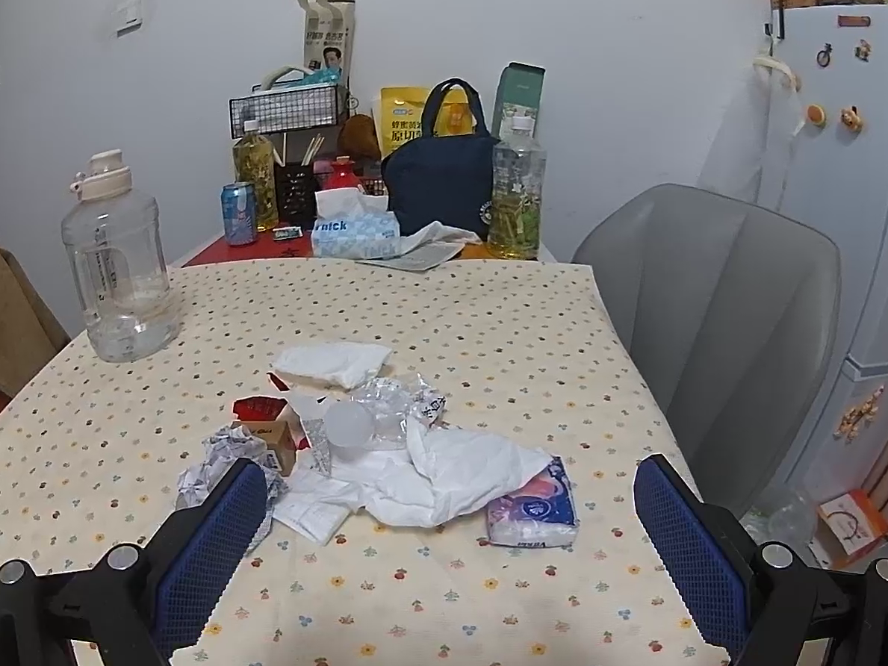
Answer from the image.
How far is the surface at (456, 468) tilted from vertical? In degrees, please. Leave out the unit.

87

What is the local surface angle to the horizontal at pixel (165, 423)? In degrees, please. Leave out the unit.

0

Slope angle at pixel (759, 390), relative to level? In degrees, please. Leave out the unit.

76

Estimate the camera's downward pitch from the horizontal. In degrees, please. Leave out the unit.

28

